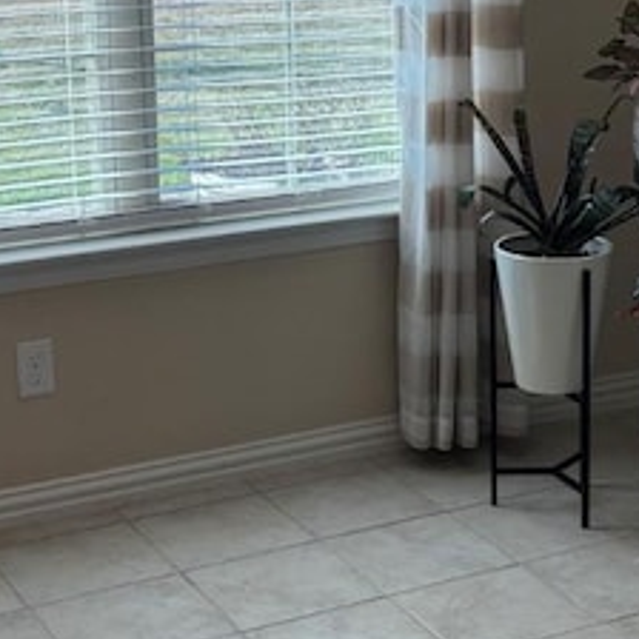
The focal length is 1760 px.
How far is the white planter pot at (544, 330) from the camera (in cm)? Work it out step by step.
Endpoints: (551, 255), (551, 401)
Real size ≈ 29.2 cm
Size in pixels = 401 − 255 = 146 px
Distance = focal length × real size ÷ size in pixels = 1760 × 29.2 ÷ 146 = 352.0 cm
